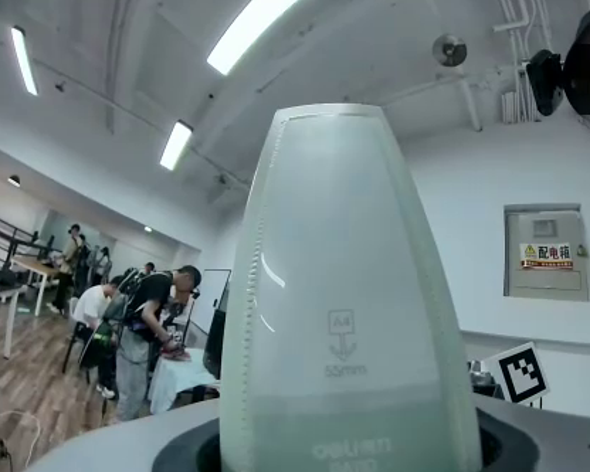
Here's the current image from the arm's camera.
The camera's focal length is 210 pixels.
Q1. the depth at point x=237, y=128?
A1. 2.88 m

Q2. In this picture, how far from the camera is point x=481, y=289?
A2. 0.84 m

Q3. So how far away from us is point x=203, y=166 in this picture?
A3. 3.71 m

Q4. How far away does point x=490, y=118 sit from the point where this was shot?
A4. 1.21 m

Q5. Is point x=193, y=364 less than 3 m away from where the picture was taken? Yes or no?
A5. yes

